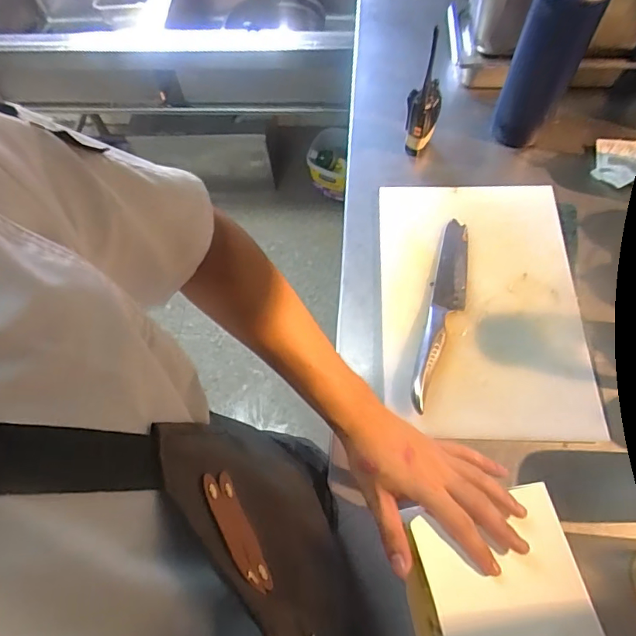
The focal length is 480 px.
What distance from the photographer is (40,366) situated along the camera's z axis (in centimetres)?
18.7

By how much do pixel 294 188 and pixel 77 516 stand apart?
5.927ft

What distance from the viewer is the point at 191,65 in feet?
4.115

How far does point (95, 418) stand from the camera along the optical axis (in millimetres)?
203

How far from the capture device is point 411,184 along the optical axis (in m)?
0.753

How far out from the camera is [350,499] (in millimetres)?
561

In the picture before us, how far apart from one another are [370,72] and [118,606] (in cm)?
94.6

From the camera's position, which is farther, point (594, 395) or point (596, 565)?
point (594, 395)

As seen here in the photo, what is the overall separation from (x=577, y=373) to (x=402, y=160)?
0.419 m

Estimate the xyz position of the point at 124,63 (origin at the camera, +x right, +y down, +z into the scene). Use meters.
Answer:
(-0.503, -0.661, 1.253)

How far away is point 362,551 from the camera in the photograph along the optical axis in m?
0.536

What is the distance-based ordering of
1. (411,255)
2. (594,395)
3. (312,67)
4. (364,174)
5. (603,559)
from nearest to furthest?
(603,559)
(594,395)
(411,255)
(364,174)
(312,67)

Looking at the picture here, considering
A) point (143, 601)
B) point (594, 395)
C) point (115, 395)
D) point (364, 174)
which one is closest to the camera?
point (143, 601)

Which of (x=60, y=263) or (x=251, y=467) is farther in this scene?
(x=251, y=467)

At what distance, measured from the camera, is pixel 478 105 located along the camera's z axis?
0.839 m

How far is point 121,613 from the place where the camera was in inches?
7.21

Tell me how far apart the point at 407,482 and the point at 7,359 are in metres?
0.336

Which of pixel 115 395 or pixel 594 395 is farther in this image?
pixel 594 395

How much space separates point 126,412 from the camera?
219 millimetres

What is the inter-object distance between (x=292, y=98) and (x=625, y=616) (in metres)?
1.289

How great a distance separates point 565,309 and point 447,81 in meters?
0.486

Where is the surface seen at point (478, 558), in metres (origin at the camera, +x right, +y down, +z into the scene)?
(0.137, 0.204, 0.409)

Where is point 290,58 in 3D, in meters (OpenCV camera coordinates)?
(-0.069, -0.653, 1.212)
